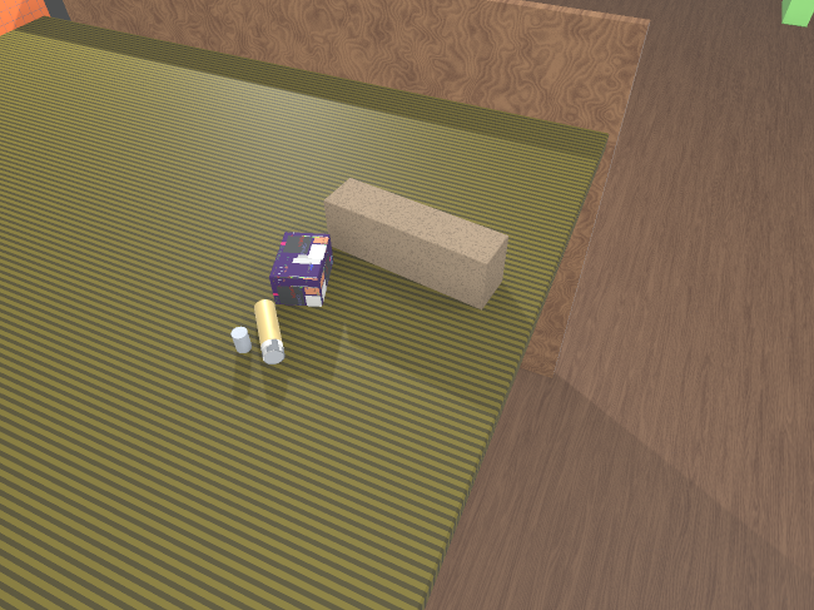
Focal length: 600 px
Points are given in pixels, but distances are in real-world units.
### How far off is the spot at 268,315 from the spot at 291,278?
4.3 cm

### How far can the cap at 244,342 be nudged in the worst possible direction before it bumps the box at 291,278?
5.5 cm

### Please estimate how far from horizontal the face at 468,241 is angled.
0 degrees

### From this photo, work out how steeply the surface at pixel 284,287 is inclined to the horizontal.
90 degrees

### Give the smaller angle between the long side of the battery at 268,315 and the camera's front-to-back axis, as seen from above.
16 degrees

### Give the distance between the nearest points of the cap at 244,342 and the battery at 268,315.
0.9 cm

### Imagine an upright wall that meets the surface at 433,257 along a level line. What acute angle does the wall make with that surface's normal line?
90 degrees

